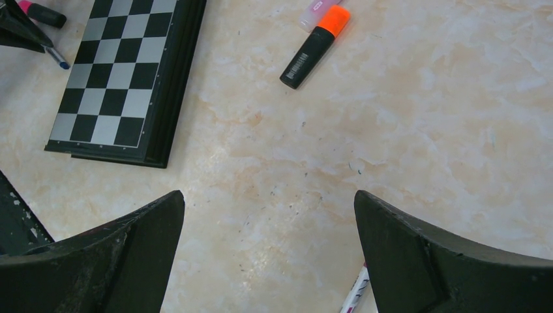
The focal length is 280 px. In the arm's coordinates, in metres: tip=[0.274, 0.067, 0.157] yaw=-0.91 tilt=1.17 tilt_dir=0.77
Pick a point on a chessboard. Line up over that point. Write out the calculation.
Chessboard: at (121, 99)
Spot straight below the gripper: (307, 219)
Offset right in the image ≈ -0.217 m
Offset up in the image ≈ 0.142 m
Image right, in the arm's axes = (cos(yaw), sin(yaw)) = (cos(-0.91), sin(-0.91)) = (0.614, -0.790)
Image up, in the arm's axes = (-sin(yaw), cos(yaw)) = (0.790, 0.614)
Move = offset right × image right + offset up × image up = -0.217 × (0.614, -0.790) + 0.142 × (0.790, 0.614) = (-0.021, 0.259) m
New position = tip + move = (0.274, 0.067) + (-0.021, 0.259) = (0.253, 0.326) m
Length of the move = √((-0.021)² + 0.259²) = 0.260 m
Lined up to begin with (within 0.02 m)? 0.260 ≥ 0.02, so no
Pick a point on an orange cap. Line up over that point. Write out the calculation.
Orange cap: at (334, 19)
Spot straight below the gripper: (307, 219)
Offset right in the image ≈ 0.040 m
Offset up in the image ≈ 0.217 m
Image right, in the arm's axes = (cos(yaw), sin(yaw)) = (cos(-0.91), sin(-0.91)) = (0.614, -0.790)
Image up, in the arm's axes = (-sin(yaw), cos(yaw)) = (0.790, 0.614)
Move = offset right × image right + offset up × image up = 0.040 × (0.614, -0.790) + 0.217 × (0.790, 0.614) = (0.196, 0.102) m
New position = tip + move = (0.274, 0.067) + (0.196, 0.102) = (0.470, 0.169) m
Length of the move = √(0.196² + 0.102²) = 0.221 m
Lined up to begin with (within 0.02 m)? 0.221 ≥ 0.02, so no
